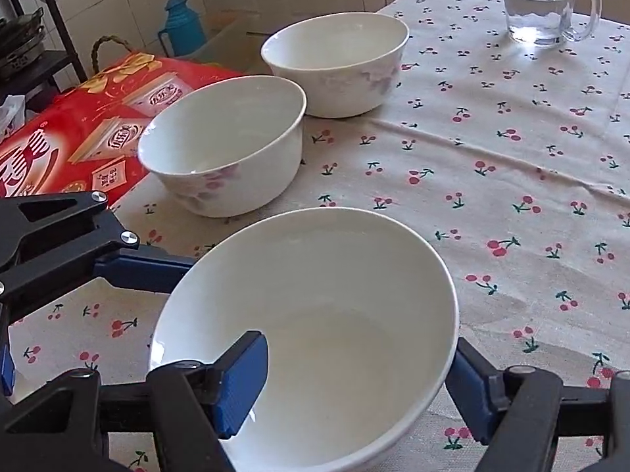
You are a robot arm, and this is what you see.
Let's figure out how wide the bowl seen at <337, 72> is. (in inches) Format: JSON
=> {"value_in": 3.6}
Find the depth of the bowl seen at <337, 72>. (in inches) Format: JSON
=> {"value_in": 12.0}
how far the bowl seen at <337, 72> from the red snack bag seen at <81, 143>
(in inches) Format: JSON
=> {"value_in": 13.0}
